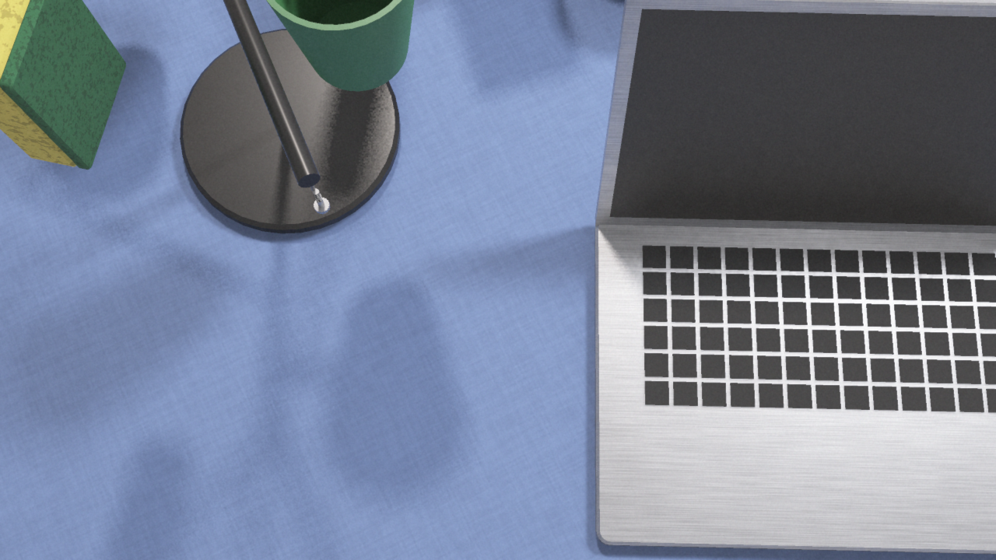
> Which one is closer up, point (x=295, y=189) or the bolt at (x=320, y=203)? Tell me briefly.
The bolt at (x=320, y=203) is closer to the camera.
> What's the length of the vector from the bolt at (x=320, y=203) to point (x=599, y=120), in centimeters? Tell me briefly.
Somewhere around 34.9 cm.
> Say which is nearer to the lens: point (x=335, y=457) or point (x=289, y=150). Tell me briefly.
Pretty sure it's point (x=289, y=150).
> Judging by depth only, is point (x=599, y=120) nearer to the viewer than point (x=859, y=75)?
nope
